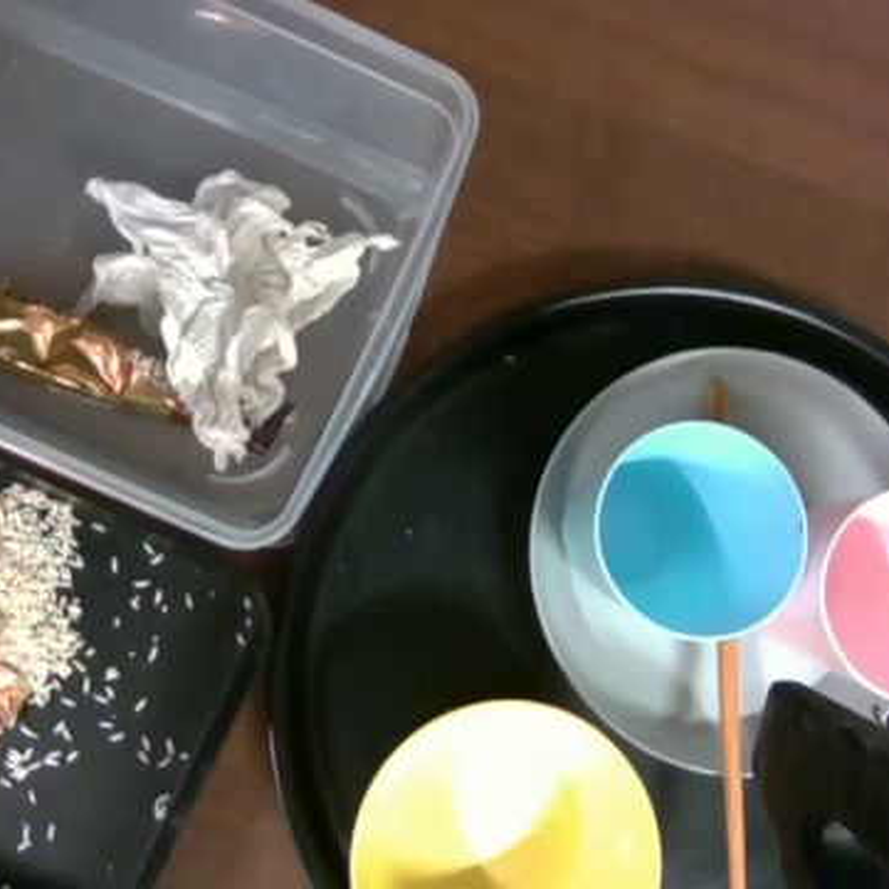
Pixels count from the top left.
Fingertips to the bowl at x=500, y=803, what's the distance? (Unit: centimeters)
28.5cm.
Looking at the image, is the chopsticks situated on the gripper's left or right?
Right.
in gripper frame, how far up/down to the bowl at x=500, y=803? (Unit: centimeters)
22.0cm down.
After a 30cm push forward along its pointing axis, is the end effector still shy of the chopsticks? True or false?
False.
